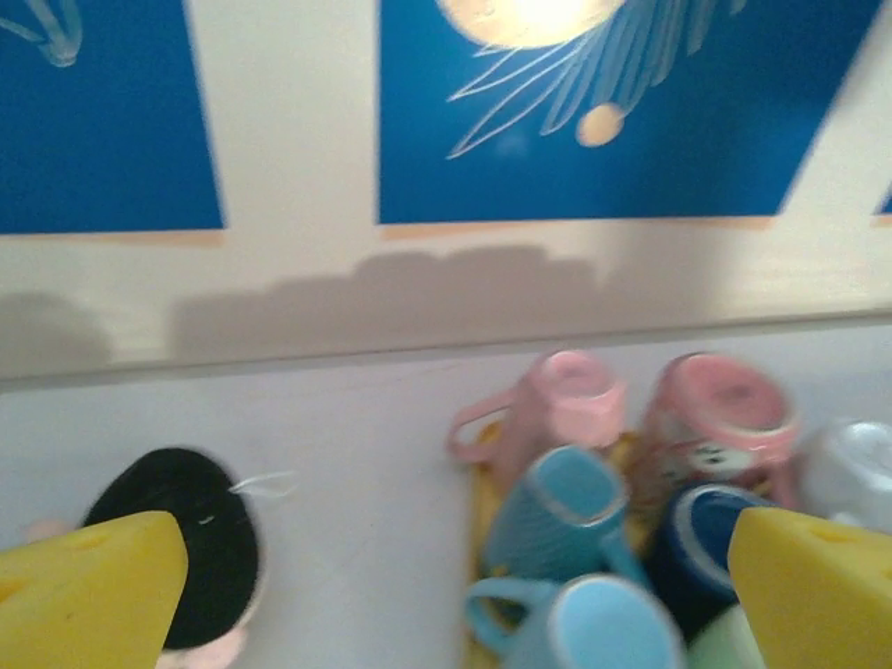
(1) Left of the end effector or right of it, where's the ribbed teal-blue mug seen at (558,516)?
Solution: Right, as far as I can tell.
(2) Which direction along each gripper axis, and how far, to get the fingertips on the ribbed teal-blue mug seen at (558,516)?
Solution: The TCP reaches the ribbed teal-blue mug seen at (558,516) after a tool-frame translation of 2.2 in to the right, 5.5 in down and 5.8 in forward.
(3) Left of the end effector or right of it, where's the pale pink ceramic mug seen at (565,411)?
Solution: Right, as far as I can tell.
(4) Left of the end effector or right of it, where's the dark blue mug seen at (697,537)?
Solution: Right, as far as I can tell.
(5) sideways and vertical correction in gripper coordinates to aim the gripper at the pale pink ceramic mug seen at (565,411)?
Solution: Shift 2.8 in to the right and 4.7 in down.
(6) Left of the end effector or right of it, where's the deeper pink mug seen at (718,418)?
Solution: Right, as far as I can tell.
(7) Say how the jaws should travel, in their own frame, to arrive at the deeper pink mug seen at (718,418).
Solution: In the end effector's own frame, reaching the deeper pink mug seen at (718,418) takes a move of 6.4 in to the right, 4.7 in down and 8.2 in forward.
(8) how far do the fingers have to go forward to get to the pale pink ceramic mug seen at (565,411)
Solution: 8.6 in along the approach axis.
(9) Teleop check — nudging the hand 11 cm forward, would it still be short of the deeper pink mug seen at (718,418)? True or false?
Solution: True.
